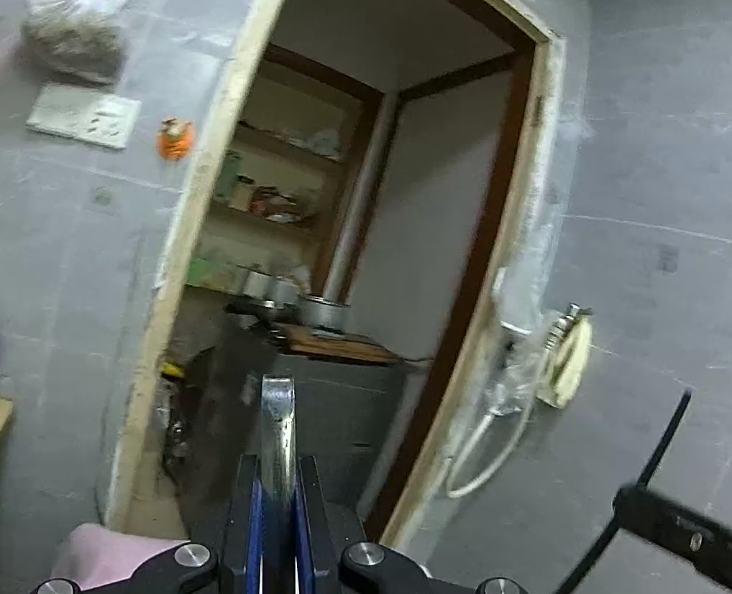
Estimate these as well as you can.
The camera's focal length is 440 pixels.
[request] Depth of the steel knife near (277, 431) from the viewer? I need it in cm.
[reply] The camera is 10.6 centimetres from the steel knife near (277, 431).
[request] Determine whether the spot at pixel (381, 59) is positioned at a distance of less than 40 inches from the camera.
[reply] No
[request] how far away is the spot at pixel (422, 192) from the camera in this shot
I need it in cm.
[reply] I'd say 168.9 centimetres.
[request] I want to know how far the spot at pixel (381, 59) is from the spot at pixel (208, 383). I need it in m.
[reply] Close to 1.722 metres.
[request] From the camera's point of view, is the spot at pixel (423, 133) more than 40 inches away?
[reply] Yes
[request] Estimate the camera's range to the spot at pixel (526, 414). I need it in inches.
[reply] 35.8 inches or so.
